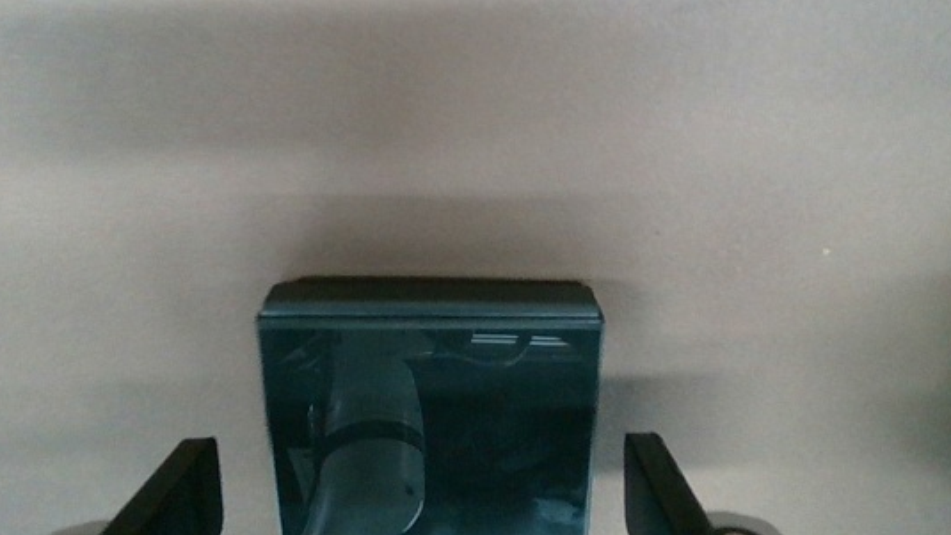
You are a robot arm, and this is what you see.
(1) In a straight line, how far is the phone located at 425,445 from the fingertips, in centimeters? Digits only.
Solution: 1.8
